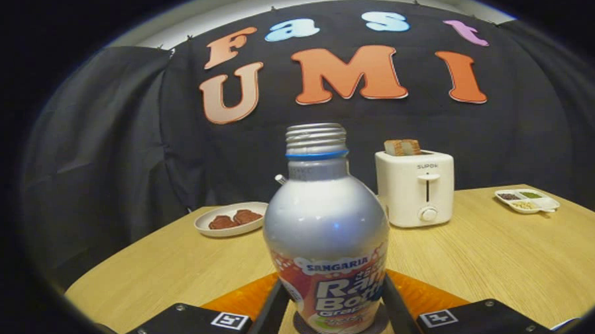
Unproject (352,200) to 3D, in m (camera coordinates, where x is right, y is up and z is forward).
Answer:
(0.025, -0.017, 0.093)

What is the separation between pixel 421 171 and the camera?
343mm

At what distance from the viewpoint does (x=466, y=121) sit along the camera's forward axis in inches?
22.77

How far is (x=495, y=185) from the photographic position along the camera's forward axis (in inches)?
22.09

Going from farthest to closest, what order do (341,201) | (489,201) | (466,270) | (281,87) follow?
(281,87)
(489,201)
(466,270)
(341,201)

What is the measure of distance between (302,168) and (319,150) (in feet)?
0.041

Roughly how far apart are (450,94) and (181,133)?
1.209 m

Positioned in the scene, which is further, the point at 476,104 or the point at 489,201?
the point at 476,104

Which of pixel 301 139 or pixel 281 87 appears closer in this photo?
pixel 301 139

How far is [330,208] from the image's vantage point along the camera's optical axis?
0.090m

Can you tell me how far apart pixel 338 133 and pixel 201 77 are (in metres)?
1.095

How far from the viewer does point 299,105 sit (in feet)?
2.593

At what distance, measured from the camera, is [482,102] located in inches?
21.19

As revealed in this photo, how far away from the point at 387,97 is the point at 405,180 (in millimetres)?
451

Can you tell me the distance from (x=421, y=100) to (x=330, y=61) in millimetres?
359

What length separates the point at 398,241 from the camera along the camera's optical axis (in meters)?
0.319

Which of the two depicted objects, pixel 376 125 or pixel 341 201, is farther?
pixel 376 125

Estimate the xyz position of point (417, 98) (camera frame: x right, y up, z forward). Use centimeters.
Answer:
(39.4, 29.0, 63.4)

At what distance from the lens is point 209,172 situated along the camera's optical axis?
3.309ft

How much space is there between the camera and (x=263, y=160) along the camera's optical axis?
88.3 centimetres

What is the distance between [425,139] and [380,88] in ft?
0.834

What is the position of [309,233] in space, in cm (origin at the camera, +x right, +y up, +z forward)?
(0.5, -3.2, 8.7)

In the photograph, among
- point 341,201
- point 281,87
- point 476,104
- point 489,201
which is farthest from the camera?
point 281,87
